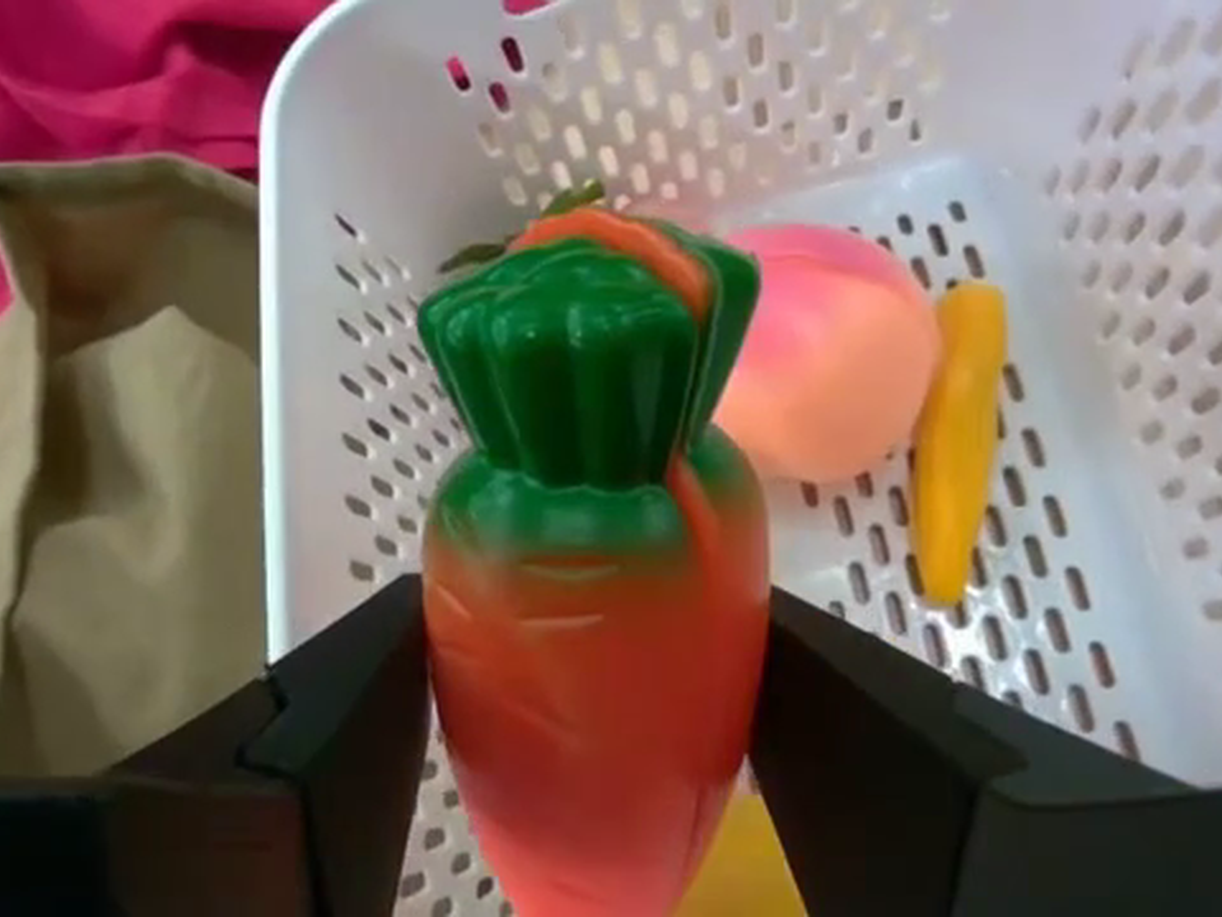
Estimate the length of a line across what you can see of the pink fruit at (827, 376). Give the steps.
Physical span ~ 4.7 cm
Endpoints: (820, 483), (839, 231)
Span in pixels = sqrt((839 - 820)**2 + (483 - 231)**2) = 253 px
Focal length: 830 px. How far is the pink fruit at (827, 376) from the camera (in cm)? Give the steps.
Distance from the camera = focal length * physical span / span in pixels = 830 * 4.7 / 253 = 15.4 cm
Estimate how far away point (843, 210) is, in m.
0.189
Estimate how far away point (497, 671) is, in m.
0.089
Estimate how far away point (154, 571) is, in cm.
17.9
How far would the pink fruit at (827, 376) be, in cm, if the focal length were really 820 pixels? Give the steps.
Distance from the camera = focal length * physical span / span in pixels = 820 * 4.7 / 253 = 15.2 cm
